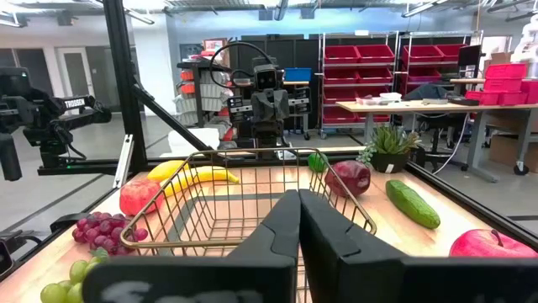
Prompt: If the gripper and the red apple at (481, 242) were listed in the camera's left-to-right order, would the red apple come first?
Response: no

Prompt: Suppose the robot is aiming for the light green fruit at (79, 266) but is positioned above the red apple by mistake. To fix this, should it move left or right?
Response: left

